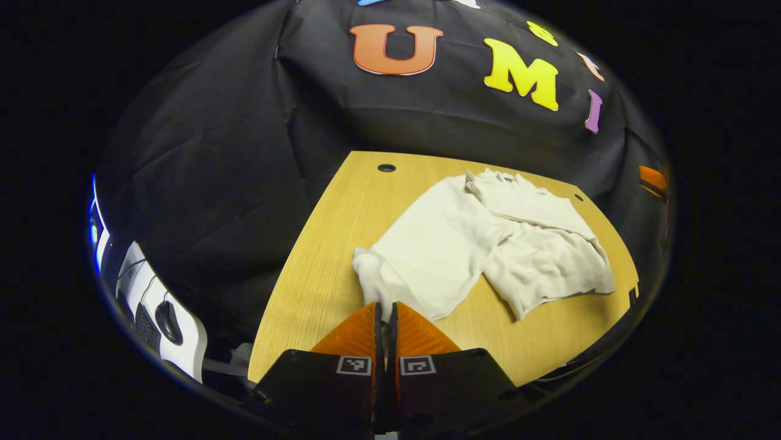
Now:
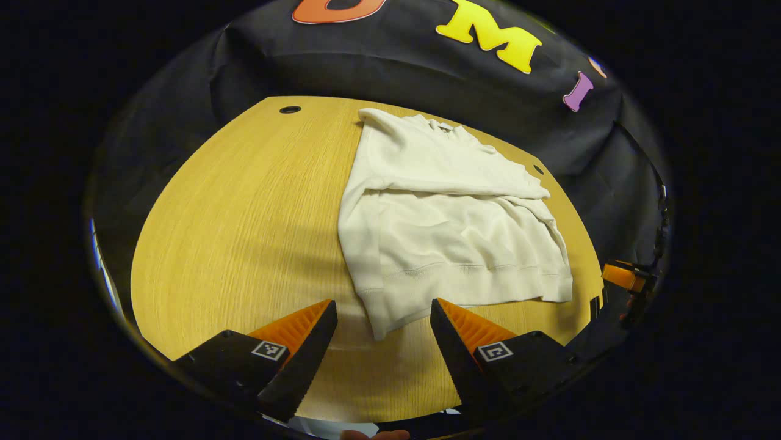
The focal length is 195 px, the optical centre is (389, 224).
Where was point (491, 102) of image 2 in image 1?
[533, 145]
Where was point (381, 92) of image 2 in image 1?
[452, 148]
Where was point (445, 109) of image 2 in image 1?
[501, 158]
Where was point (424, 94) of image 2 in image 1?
[484, 147]
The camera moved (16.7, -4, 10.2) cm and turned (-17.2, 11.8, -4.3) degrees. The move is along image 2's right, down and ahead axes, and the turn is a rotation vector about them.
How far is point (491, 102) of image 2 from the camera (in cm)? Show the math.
Same point in image 1: (533, 145)
Lens distortion: too large to triangulate
Estimated depth ≈ 46.2 cm
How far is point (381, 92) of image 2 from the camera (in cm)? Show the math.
Same point in image 1: (452, 148)
Lens distortion: too large to triangulate
Estimated depth ≈ 47.6 cm
